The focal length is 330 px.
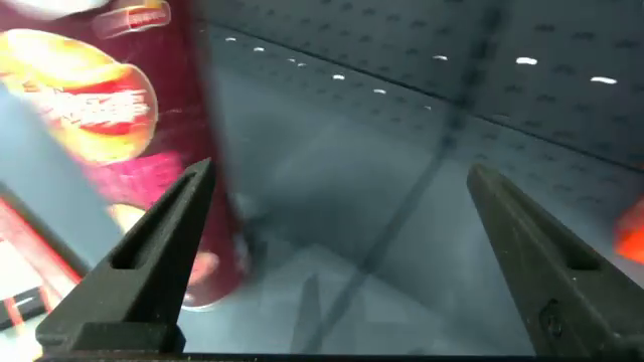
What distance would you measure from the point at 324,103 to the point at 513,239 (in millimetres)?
341

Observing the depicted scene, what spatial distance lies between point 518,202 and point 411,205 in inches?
8.75

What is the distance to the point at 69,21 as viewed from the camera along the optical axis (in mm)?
100

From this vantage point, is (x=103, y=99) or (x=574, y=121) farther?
(x=574, y=121)

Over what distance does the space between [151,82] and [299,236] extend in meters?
0.195

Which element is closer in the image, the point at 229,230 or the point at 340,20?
the point at 229,230

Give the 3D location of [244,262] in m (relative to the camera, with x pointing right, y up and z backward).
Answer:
(-0.063, -0.068, -0.267)

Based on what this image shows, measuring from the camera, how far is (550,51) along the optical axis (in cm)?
24.9

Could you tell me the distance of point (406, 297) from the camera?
250mm

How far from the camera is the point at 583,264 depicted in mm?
78

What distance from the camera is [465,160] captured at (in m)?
0.338

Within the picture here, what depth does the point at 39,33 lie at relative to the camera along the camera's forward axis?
10.0 centimetres

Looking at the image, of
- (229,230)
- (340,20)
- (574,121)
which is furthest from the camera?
(340,20)

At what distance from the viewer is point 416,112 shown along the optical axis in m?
0.343

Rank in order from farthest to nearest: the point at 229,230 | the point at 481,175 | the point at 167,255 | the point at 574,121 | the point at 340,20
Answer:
the point at 340,20 > the point at 574,121 > the point at 229,230 > the point at 481,175 > the point at 167,255

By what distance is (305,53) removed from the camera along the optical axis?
0.393 m

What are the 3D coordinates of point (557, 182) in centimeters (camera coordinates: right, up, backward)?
(21.5, -0.2, -29.6)

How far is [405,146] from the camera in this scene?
0.370 meters

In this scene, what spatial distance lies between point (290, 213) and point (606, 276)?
0.826ft

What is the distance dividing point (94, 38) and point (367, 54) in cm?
27.9

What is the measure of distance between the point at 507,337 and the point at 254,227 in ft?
0.698

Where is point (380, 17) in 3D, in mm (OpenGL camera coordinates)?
(56, 153, -308)

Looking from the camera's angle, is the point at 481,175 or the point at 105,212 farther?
the point at 105,212
